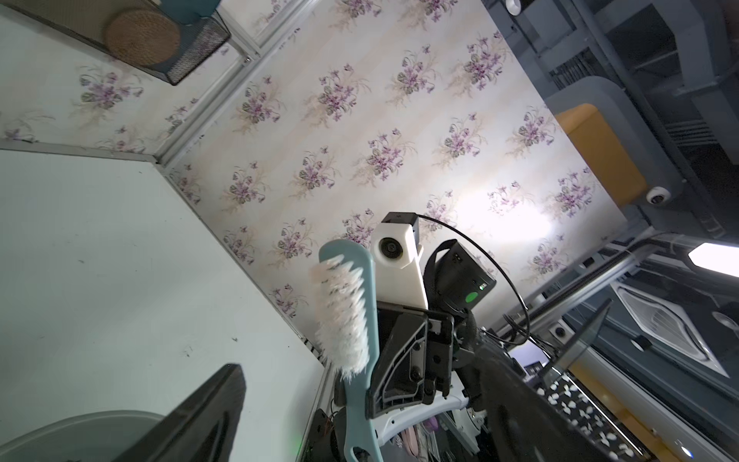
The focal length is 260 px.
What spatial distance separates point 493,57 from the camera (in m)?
0.703

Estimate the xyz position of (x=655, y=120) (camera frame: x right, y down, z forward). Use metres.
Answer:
(1.875, -0.649, 1.665)

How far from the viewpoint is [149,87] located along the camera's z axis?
1.920 ft

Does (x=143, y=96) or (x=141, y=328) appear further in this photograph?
(x=143, y=96)

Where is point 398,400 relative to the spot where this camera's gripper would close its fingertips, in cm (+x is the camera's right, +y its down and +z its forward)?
(2.6, 7.5, 10.5)

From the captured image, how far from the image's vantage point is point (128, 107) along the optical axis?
0.581 meters

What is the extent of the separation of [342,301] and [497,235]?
0.759 metres

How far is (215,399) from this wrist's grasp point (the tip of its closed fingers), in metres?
0.048

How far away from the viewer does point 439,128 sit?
73.7cm

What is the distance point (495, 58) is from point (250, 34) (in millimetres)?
650

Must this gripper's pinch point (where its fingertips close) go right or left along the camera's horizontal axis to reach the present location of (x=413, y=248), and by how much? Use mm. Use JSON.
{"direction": "right", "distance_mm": 41}

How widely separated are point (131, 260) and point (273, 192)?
378mm

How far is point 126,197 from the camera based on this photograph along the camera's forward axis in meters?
0.554

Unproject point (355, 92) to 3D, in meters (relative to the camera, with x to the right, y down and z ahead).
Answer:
(-0.029, -0.357, 0.729)

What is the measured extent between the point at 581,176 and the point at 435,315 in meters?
0.785

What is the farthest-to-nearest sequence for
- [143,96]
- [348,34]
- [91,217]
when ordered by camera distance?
[348,34] > [143,96] > [91,217]

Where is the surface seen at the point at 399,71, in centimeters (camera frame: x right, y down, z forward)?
(9.4, -40.7, 71.6)

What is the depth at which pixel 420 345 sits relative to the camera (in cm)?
21.1

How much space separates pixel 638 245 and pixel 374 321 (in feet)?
2.872

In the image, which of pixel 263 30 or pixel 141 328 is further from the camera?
pixel 263 30

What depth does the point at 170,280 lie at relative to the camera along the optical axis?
0.514 metres

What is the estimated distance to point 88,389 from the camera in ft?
1.068

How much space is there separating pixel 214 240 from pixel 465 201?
0.712 metres

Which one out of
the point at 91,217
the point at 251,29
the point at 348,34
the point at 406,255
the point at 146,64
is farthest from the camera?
the point at 348,34

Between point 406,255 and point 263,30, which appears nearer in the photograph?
point 406,255

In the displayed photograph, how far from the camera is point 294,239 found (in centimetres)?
80.5

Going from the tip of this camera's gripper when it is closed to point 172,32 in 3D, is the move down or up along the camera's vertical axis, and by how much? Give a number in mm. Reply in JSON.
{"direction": "up", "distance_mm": 351}
